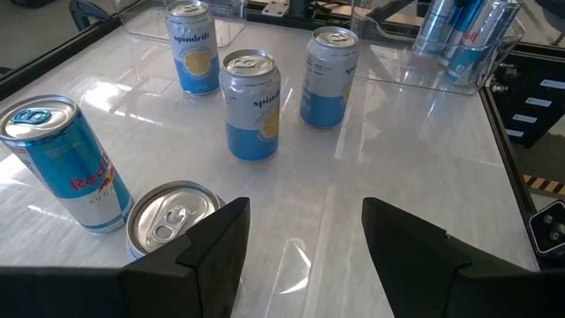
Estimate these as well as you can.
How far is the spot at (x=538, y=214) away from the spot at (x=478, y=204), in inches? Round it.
2 inches

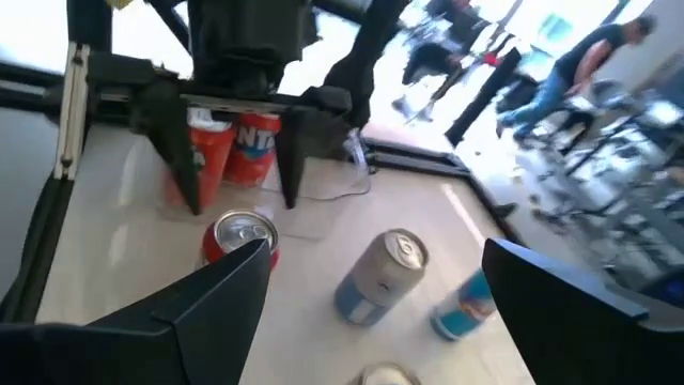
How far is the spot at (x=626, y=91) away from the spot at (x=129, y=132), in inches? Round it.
148 inches

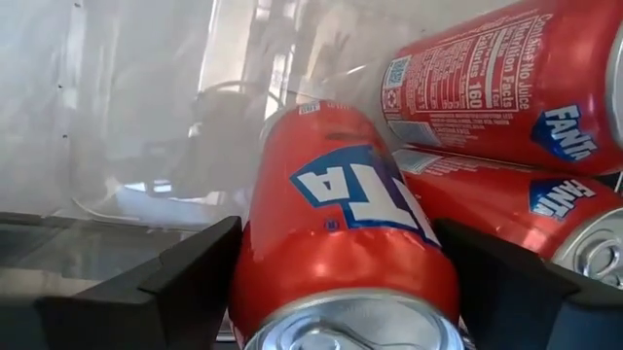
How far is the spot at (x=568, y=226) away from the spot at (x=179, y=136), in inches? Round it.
7 inches

